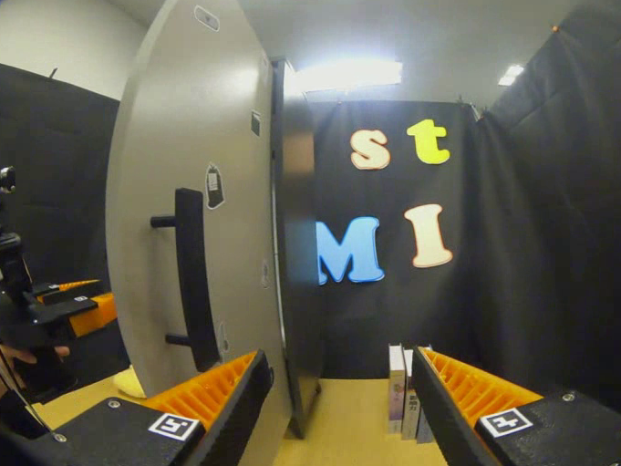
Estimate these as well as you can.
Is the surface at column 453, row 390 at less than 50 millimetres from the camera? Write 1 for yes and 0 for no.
0
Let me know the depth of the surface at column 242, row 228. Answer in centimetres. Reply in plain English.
Looking through the camera, the surface at column 242, row 228 is about 33.7 centimetres away.
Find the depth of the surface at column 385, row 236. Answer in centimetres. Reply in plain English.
Measured from the camera, the surface at column 385, row 236 is 103.6 centimetres away.
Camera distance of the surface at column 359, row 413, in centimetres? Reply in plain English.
Seen from the camera, the surface at column 359, row 413 lies at a depth of 60.3 centimetres.
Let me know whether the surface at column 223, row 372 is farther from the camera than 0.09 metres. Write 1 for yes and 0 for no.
1
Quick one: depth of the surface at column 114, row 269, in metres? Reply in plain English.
Looking through the camera, the surface at column 114, row 269 is about 0.142 metres away.
